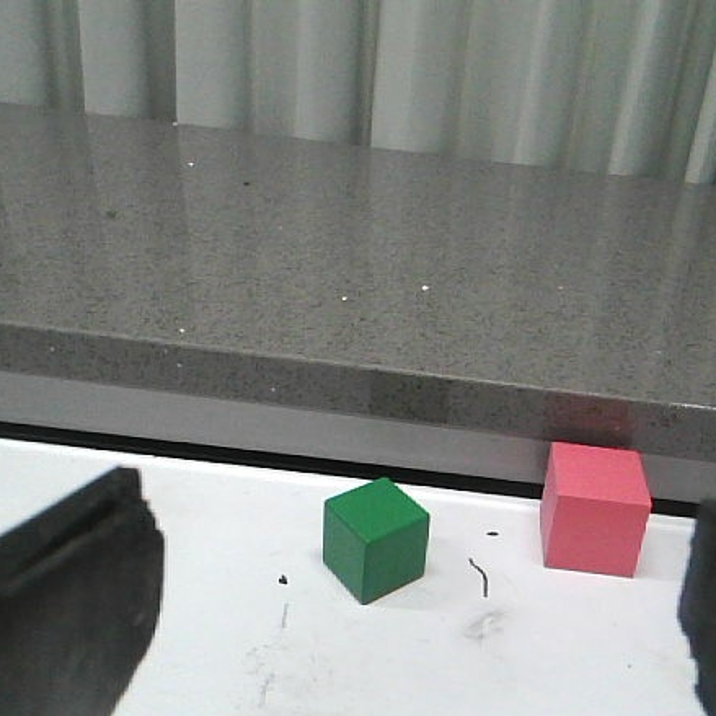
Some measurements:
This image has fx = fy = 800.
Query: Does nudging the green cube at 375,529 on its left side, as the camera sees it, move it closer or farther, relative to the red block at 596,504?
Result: closer
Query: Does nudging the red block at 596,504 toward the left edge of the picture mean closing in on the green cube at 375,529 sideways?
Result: yes
